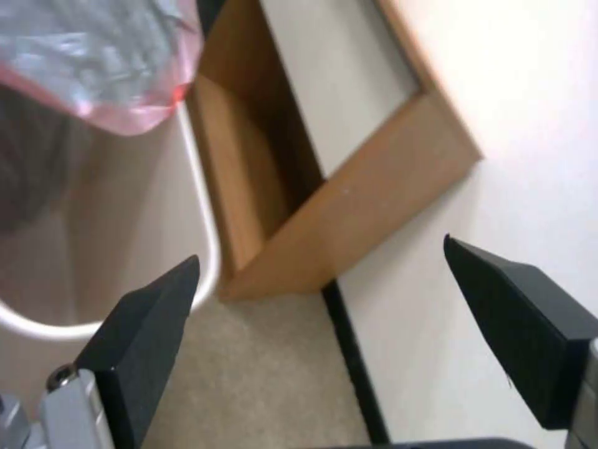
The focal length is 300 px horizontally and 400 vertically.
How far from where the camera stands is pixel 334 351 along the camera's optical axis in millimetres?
771

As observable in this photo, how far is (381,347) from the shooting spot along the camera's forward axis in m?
0.723

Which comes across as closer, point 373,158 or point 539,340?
point 539,340

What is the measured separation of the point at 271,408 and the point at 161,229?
39.5cm

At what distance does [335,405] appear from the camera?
2.276ft

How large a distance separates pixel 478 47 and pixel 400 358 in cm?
52.3

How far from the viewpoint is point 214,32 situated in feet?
2.065

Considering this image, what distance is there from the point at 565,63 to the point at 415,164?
31.7 centimetres

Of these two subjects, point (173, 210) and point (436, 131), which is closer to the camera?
point (173, 210)

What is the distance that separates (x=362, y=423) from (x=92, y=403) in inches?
30.18

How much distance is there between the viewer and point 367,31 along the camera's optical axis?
393 mm

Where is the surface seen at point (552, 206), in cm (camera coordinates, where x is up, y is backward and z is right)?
(2.6, -52.4, 44.4)

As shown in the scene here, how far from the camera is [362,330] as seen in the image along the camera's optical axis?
0.759m

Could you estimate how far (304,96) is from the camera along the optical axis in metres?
0.463

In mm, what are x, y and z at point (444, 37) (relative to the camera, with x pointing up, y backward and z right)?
(306, -652, 315)

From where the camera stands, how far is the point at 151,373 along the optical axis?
0.092 metres

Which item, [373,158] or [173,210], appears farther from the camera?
[373,158]

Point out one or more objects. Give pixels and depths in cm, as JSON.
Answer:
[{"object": "can", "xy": [205, 250], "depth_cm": 24.2}]
